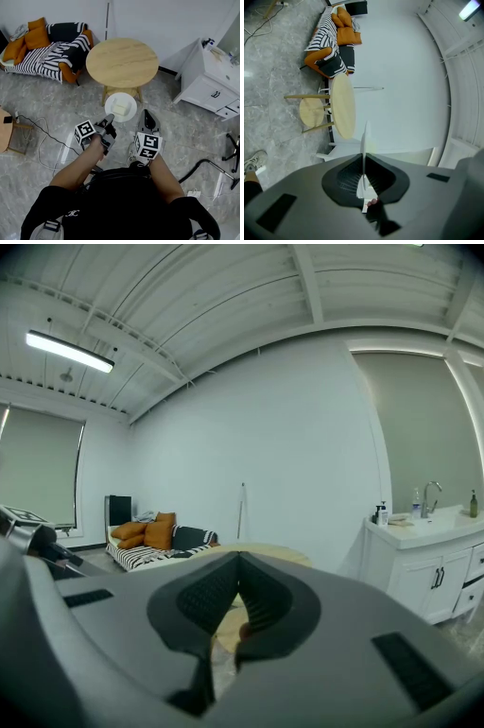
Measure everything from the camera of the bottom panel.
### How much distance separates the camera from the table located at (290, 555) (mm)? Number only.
649

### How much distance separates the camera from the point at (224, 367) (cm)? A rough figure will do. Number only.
151

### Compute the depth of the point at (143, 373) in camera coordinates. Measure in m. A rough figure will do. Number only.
1.53

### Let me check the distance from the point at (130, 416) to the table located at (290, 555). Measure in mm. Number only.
3839

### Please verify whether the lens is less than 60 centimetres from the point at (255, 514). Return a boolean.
false

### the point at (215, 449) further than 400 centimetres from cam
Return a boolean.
false

